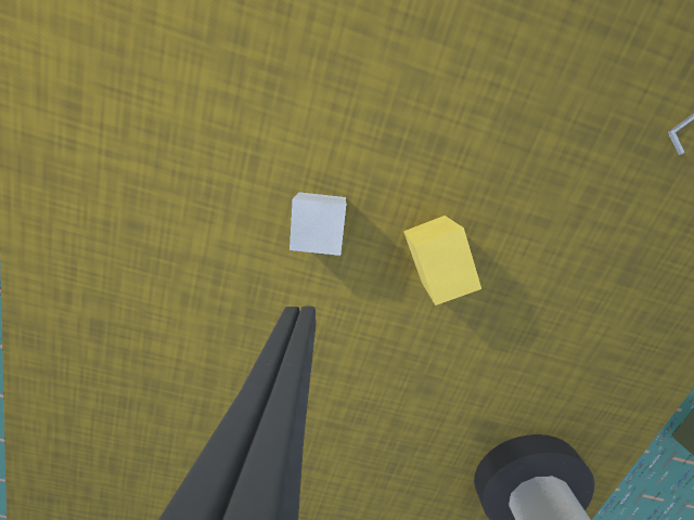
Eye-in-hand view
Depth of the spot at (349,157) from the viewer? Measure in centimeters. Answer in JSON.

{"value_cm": 19.8}

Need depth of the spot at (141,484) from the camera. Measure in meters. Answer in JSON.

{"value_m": 0.280}

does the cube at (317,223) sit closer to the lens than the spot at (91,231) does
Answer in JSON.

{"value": true}

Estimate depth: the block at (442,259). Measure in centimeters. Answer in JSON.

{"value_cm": 18.2}

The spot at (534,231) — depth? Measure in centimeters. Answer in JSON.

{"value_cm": 21.4}

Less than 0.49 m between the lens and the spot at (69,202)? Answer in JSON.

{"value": true}

